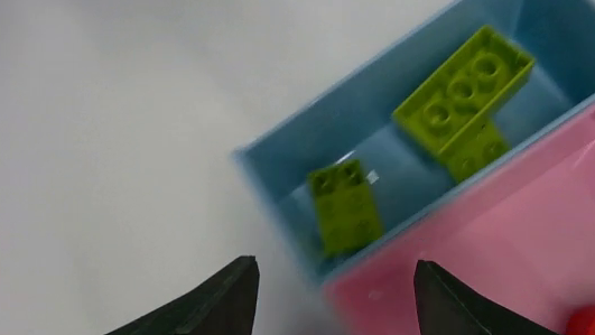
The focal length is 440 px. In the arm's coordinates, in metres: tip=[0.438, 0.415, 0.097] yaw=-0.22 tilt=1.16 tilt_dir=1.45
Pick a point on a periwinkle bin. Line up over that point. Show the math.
Periwinkle bin: pixel (530, 2)
Spot straight below the gripper: (354, 287)
Offset right in the picture ~ 0.091 m
Offset up in the picture ~ 0.143 m
Picture right, in the arm's axes = (cos(yaw), sin(yaw)) = (cos(-0.22), sin(-0.22)) = (0.976, -0.218)
Picture up, in the arm's axes = (-sin(yaw), cos(yaw)) = (0.218, 0.976)
Move = offset right * picture right + offset up * picture up = 0.091 * (0.976, -0.218) + 0.143 * (0.218, 0.976) = (0.120, 0.120) m
Target = tip + move = (0.438, 0.415) + (0.120, 0.120) = (0.558, 0.535) m
Length of the move = sqrt(0.120**2 + 0.120**2) = 0.170 m
Lined up before the move (within 0.02 m)? 0.170 >= 0.02, so no
